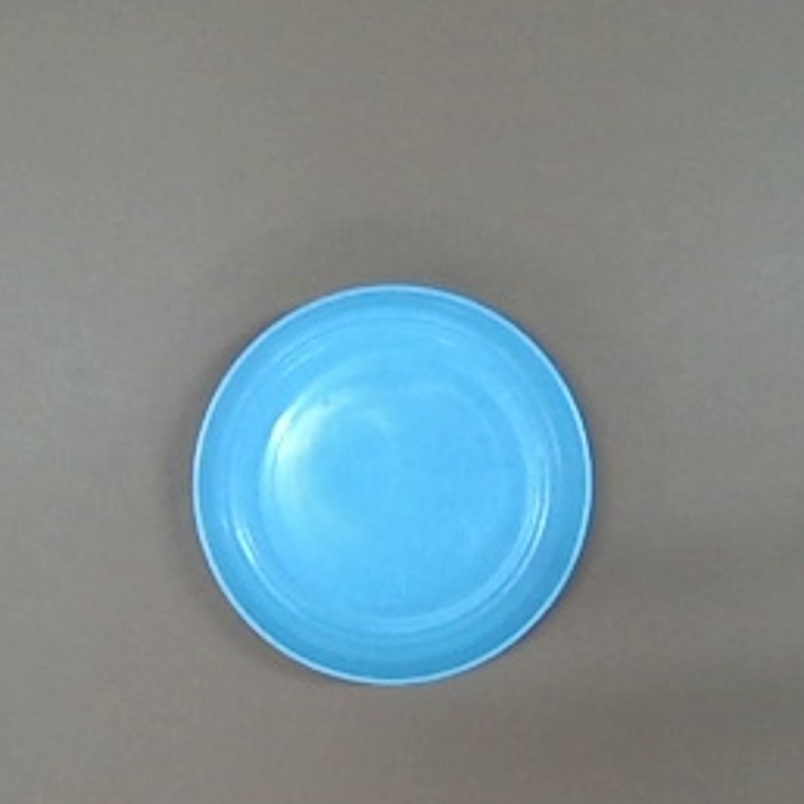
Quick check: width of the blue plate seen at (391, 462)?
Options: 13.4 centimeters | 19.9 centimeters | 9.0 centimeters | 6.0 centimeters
19.9 centimeters
